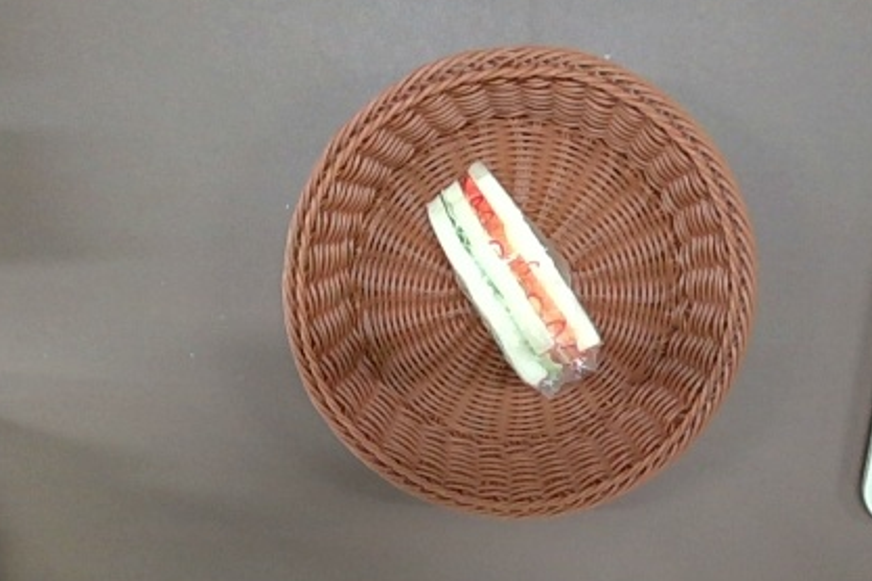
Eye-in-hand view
Edge to edge, how wide is the basket? Answer in centimeters. Reply in plain English.
Answer:
The basket is approximately 29.1 centimetres in width.
Between the sandwich located at column 513, row 279 and the basket located at column 375, row 383, what's the distance? Answer in centimeters. Reply in plain English.
Answer:
The estimated distance from the basket to the sandwich is 14.5 centimetres.
The sandwich vs the basket, which is nearer the lens? Reply in plain English.
Answer:
When the sandwich and the basket are compared by distance to the camera, the closer is the sandwich.
